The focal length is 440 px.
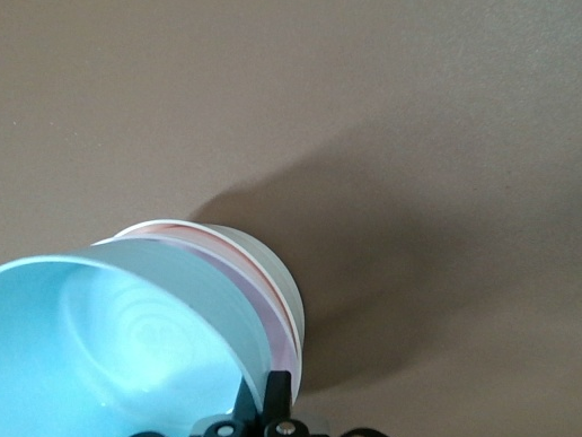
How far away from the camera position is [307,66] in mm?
208

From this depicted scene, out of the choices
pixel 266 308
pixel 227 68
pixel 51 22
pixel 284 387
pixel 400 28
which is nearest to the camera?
pixel 284 387

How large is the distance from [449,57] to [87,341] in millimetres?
202

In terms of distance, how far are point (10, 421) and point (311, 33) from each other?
8.17 inches

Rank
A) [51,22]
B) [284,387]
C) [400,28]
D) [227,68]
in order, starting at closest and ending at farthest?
[284,387] → [400,28] → [227,68] → [51,22]

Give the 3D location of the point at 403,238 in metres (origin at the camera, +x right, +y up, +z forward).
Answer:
(0.053, -0.010, 0.207)

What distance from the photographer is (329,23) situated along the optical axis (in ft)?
0.663

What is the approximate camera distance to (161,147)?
0.237m

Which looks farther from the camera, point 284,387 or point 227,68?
point 227,68

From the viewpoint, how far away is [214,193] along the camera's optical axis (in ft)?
0.761

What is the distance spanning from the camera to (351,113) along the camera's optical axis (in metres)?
0.206

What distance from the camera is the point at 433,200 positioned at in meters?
0.200

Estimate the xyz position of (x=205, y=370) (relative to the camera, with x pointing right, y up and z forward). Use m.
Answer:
(-0.038, -0.068, 0.193)

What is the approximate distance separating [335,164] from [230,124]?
0.058 m

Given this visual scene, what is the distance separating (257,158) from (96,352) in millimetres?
119

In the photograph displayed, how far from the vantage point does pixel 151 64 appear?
0.759 ft

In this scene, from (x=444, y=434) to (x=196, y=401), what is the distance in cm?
12.6

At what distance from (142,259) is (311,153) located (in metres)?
0.103

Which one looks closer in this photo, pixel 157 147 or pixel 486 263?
pixel 486 263

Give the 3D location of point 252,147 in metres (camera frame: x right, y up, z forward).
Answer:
(-0.020, 0.036, 0.222)

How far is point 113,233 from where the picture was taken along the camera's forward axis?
0.830 ft

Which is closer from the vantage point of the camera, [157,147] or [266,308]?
[266,308]

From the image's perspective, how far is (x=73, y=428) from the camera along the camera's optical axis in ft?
0.601
